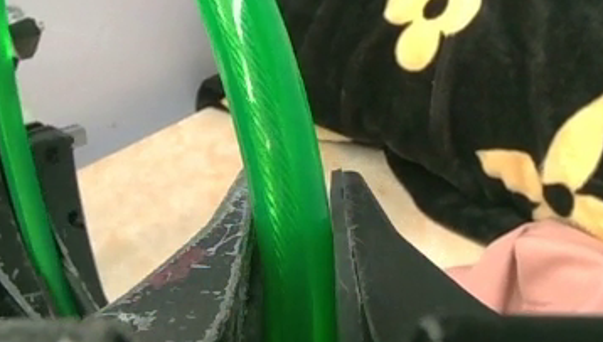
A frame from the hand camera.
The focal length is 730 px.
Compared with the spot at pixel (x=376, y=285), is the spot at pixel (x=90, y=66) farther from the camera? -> yep
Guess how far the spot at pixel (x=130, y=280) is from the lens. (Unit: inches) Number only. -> 27.8
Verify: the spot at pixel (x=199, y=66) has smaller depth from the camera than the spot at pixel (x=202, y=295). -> nope
